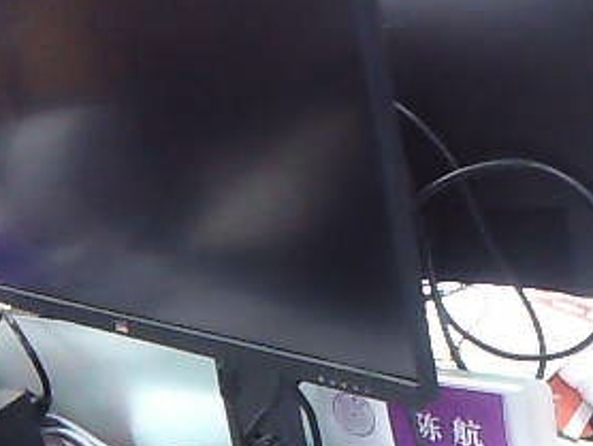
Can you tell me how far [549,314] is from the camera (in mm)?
837

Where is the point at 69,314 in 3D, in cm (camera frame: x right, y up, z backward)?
(-17.0, -7.1, -78.1)

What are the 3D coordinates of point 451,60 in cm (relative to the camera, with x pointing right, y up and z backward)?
(12.0, 12.8, -76.0)

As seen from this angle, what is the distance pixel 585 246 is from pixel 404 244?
301mm

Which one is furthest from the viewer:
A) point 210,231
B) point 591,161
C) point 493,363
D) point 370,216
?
point 493,363

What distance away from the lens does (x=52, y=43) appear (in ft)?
2.184

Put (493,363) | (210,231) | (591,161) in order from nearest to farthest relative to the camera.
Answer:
(210,231) → (591,161) → (493,363)

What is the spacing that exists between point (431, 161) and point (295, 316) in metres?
0.271

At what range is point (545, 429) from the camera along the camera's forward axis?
28.38 inches

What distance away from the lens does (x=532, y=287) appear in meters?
0.791

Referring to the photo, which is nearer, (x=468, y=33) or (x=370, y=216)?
(x=370, y=216)

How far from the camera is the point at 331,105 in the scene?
499mm

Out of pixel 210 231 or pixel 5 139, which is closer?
pixel 210 231

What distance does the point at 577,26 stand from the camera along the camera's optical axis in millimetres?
694

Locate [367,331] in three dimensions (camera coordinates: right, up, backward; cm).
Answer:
(3.9, -6.0, -53.5)

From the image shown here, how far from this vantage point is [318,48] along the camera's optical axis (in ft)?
1.616

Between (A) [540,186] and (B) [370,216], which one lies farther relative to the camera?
(A) [540,186]

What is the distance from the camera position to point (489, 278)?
32.03 inches

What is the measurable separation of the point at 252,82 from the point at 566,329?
1.373 ft

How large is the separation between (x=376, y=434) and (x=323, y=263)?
0.313m

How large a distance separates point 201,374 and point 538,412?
364mm

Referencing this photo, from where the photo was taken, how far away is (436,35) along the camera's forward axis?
76.1cm

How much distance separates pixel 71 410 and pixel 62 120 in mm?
492
